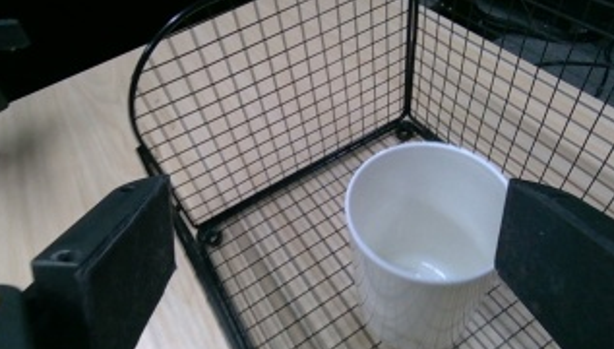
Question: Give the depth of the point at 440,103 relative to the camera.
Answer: From the viewpoint of this photo, the point at 440,103 is 37.6 cm away.

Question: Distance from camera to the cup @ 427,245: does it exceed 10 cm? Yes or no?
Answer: yes

